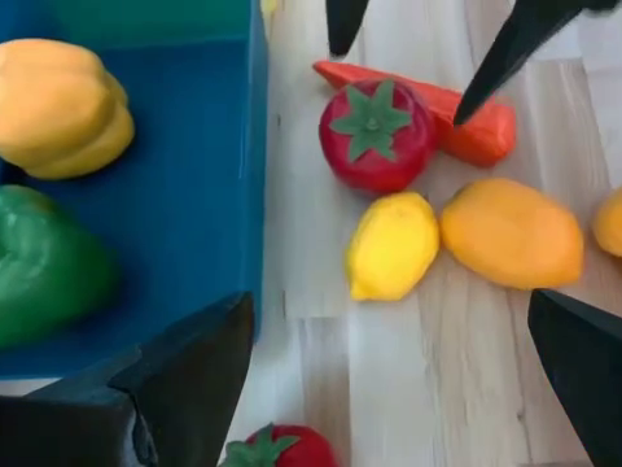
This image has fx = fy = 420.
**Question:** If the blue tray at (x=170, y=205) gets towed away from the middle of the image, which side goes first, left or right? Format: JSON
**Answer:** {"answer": "left"}

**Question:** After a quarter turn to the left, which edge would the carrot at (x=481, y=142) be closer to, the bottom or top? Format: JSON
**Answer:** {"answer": "top"}

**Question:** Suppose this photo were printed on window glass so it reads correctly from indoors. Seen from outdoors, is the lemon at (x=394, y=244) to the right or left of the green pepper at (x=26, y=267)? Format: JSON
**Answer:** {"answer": "left"}

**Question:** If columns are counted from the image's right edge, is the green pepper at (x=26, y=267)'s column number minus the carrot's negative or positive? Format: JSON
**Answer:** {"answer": "positive"}

